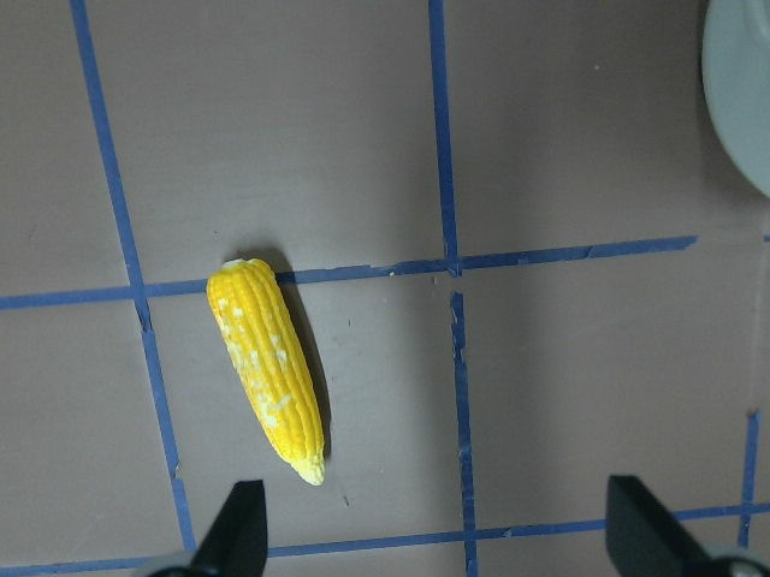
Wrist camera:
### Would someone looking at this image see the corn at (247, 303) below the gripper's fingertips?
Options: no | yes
no

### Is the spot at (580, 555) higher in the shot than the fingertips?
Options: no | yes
no

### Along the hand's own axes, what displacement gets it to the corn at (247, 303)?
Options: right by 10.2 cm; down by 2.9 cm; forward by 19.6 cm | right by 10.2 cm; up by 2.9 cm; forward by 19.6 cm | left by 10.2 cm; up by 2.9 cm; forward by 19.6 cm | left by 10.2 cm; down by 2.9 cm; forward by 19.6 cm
left by 10.2 cm; up by 2.9 cm; forward by 19.6 cm

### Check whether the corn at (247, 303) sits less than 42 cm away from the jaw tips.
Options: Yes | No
Yes

